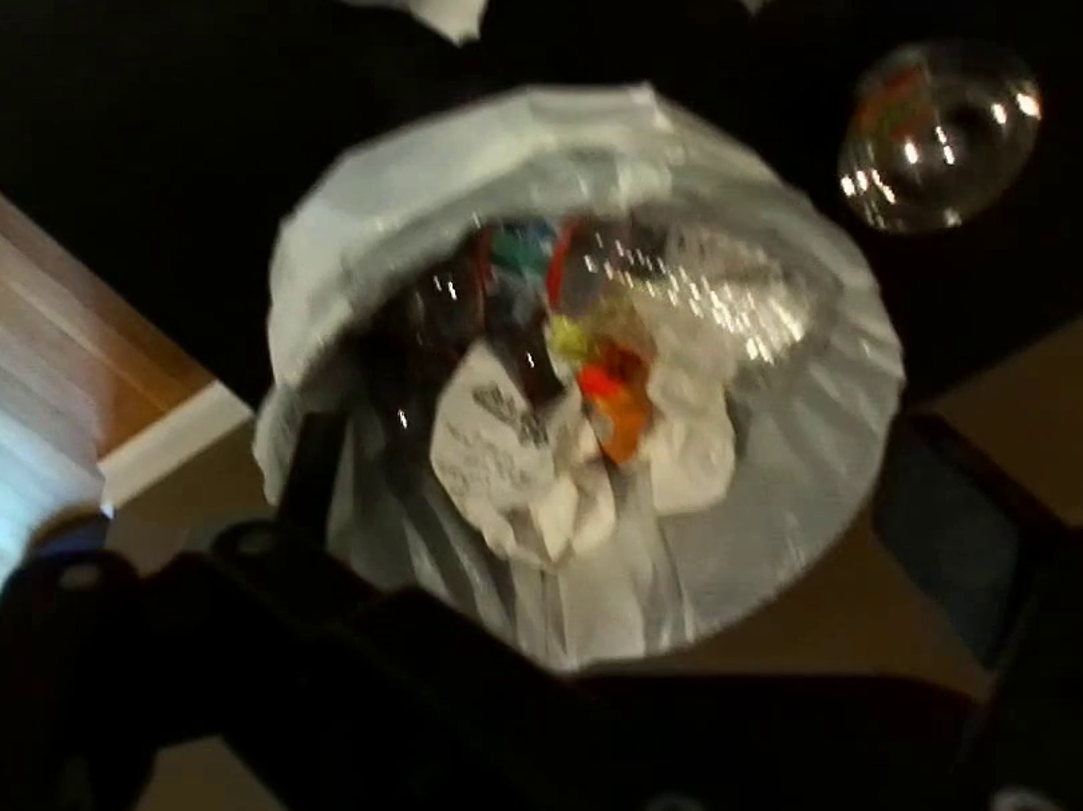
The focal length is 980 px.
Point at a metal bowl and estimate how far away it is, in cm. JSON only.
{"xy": [941, 138], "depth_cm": 61.9}
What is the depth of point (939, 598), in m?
0.142
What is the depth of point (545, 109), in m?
0.394
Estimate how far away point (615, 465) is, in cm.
51.8
